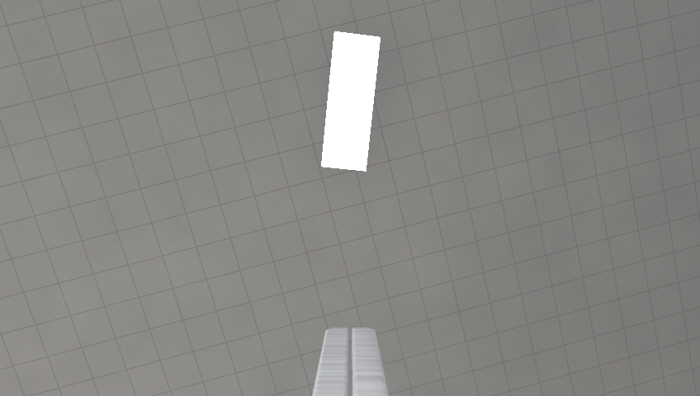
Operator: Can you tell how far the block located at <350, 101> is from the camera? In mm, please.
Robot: 271 mm
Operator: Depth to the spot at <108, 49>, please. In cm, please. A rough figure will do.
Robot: 28 cm
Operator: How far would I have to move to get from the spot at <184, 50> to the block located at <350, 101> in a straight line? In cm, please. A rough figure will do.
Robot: 12 cm
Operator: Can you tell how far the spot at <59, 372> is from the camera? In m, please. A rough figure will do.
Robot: 0.30 m
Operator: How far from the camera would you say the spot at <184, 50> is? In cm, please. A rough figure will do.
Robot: 28 cm
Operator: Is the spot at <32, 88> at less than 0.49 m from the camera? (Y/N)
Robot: Y
